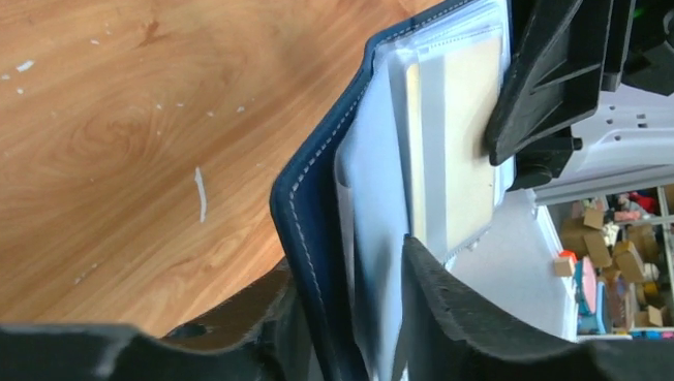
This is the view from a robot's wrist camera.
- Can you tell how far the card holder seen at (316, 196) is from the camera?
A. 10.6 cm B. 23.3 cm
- A.
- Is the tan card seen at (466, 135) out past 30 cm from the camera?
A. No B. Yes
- A.
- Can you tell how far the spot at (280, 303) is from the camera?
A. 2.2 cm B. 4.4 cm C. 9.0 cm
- C.
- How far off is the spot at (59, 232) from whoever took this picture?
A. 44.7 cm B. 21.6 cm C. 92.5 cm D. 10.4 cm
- B.
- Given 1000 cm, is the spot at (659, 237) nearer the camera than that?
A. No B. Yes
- B.
